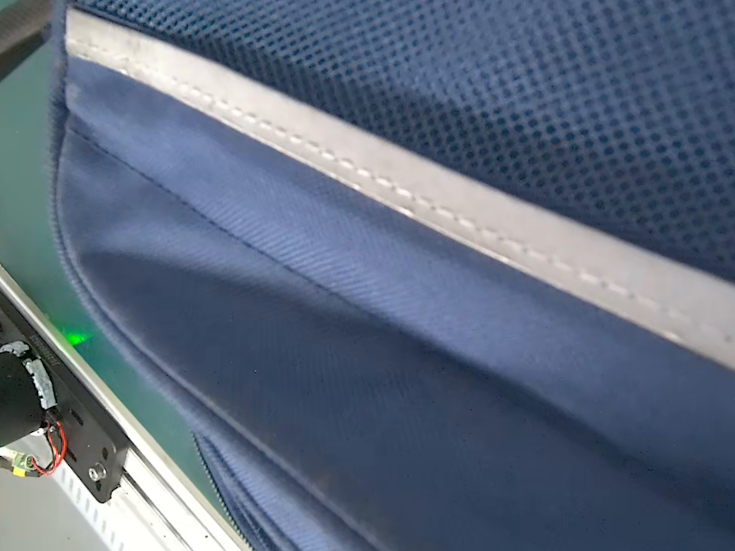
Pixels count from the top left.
Query: how far away is the surface at (89,488) from the camera in this shot
Result: 392 mm.
Query: What's the depth of the surface at (268,135) in this frame?
Result: 77 mm.
Query: Estimate the distance between the camera and the surface at (70,466).
Result: 402 mm.
Query: Is the surface at (69,27) more distant from the camera than 70 mm?
Result: Yes.
